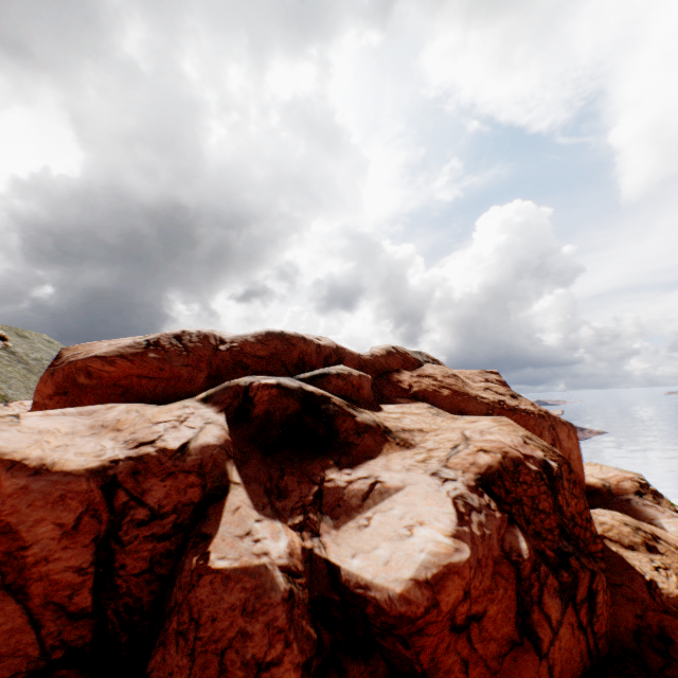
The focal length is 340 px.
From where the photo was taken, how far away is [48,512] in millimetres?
11664

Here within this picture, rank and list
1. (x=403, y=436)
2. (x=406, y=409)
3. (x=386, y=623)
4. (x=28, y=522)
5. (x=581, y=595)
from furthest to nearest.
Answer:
(x=406, y=409)
(x=403, y=436)
(x=581, y=595)
(x=28, y=522)
(x=386, y=623)

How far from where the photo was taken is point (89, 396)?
2170 centimetres

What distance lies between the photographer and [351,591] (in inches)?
455

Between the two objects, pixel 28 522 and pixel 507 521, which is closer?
pixel 28 522

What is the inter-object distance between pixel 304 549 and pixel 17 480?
399 inches

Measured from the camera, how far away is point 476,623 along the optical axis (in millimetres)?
11352

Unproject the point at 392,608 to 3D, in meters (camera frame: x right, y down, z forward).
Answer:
(1.65, 8.29, 10.43)

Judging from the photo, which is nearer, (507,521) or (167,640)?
(167,640)

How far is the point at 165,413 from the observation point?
58.3ft

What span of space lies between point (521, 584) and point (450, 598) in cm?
391

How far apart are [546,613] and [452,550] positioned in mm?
4828

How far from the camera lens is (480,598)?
1145 cm

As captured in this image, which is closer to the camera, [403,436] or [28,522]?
[28,522]

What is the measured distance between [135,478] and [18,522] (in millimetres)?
3441

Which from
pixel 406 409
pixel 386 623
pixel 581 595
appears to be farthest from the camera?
pixel 406 409

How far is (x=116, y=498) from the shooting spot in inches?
509

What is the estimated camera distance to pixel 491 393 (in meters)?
33.6

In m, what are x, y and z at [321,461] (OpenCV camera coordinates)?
(-0.89, 6.20, 17.19)

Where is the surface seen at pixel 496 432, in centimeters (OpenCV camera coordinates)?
(888, 529, 1914)

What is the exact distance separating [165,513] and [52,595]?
385 centimetres

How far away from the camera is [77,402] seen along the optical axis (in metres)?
22.2

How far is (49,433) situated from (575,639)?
891 inches
